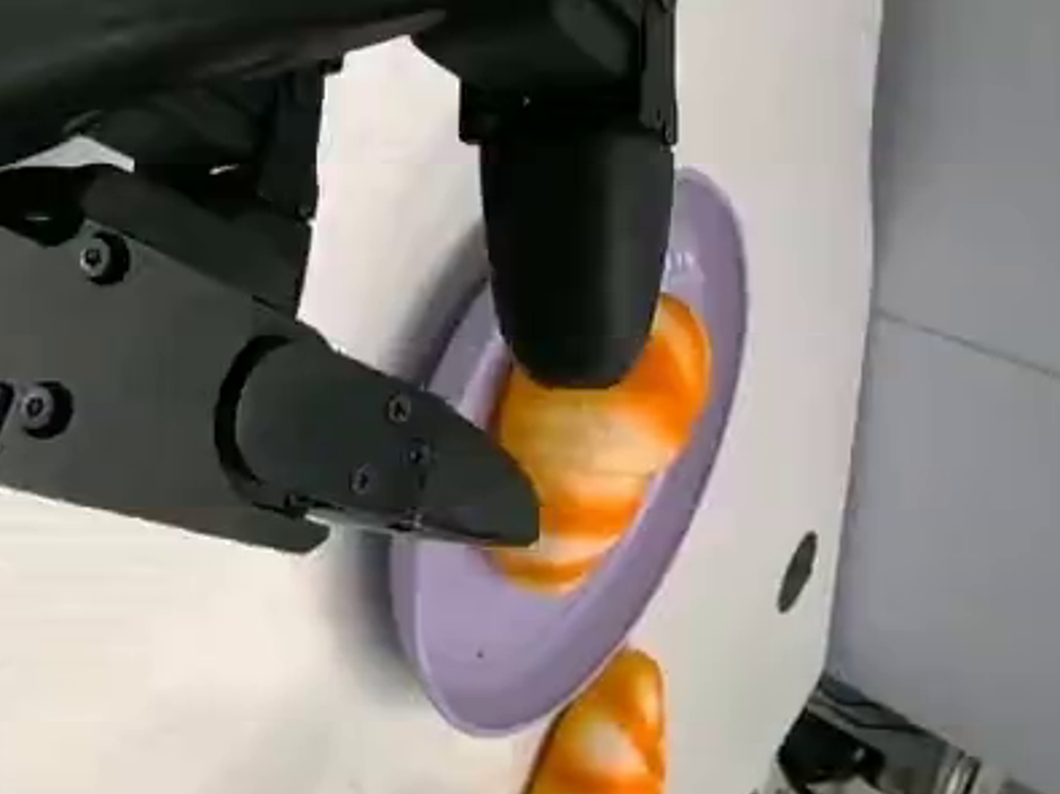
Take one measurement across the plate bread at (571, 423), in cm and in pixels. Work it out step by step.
Physical size ≈ 6.0 cm
Edges: (505, 377), (653, 479)
Apparent size = √((653 − 505)² + (479 − 377)²) = 180 px
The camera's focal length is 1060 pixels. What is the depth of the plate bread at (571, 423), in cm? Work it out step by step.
Distance from the camera = focal length × physical size / apparent size = 1060 × 6.0 / 180 = 35.3 cm
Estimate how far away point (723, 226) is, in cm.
39.8
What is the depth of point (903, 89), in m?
0.594
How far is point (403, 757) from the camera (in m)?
0.352
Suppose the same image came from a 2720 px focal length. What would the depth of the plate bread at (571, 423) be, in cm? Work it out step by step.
Distance from the camera = focal length × physical size / apparent size = 2720 × 6.0 / 180 = 90.7 cm
